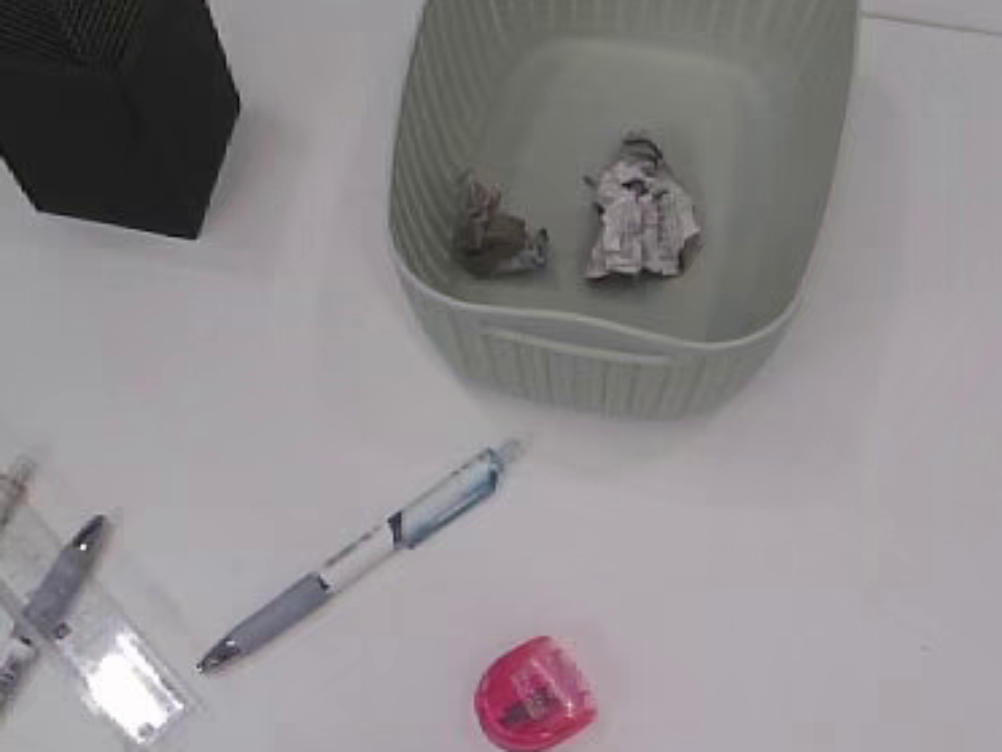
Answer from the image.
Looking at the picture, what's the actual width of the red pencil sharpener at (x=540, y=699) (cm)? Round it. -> 4cm
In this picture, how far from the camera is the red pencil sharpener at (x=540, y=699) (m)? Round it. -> 0.48m
